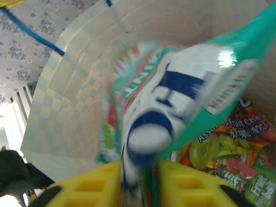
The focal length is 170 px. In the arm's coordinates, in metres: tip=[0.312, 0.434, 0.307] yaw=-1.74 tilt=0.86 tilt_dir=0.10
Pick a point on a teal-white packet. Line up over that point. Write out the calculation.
Teal-white packet: at (172, 99)
Where the gripper would land: (140, 167)
Offset right in the picture: about 0.024 m
Offset up in the picture: about 0.025 m
Picture right, in the arm's axes = (cos(yaw), sin(yaw)) = (cos(-1.74), sin(-1.74)) = (-0.168, -0.986)
Picture up, in the arm's axes = (-sin(yaw), cos(yaw)) = (0.986, -0.168)
Move = offset right * picture right + offset up * picture up = 0.024 * (-0.168, -0.986) + 0.025 * (0.986, -0.168) = (0.021, -0.028) m
Target = tip + move = (0.312, 0.434) + (0.021, -0.028) = (0.333, 0.406) m
Length of the move = sqrt(0.021^2 + (-0.028)^2) = 0.035 m
Lined up to begin with (within 0.02 m)? 0.035 >= 0.02, so no
